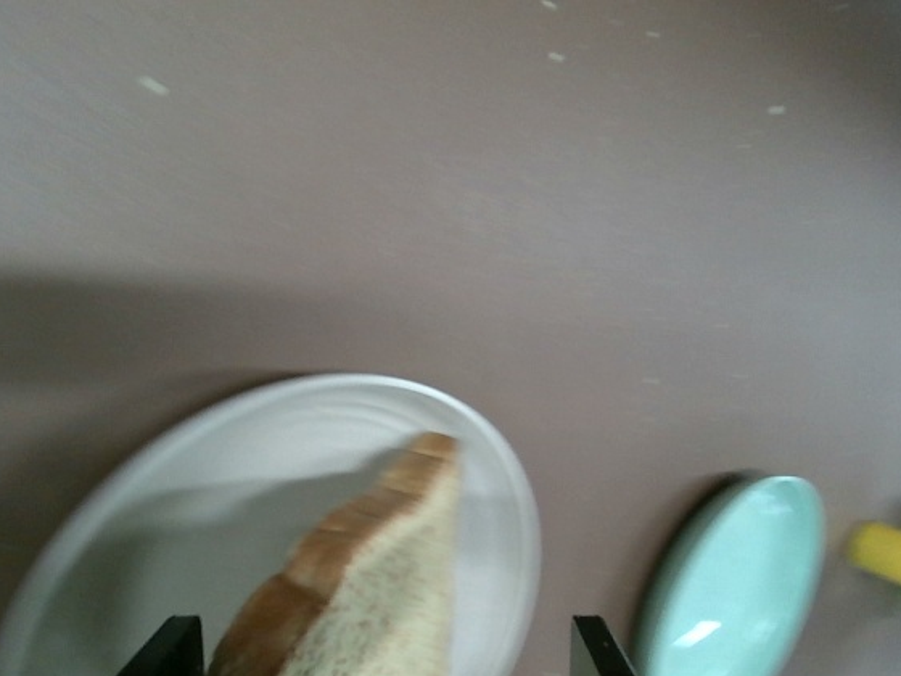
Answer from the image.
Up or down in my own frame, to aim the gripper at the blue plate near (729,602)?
Down.
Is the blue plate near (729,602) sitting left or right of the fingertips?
Right.
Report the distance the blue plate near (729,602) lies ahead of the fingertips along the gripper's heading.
291 millimeters.
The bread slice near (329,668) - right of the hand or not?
No.
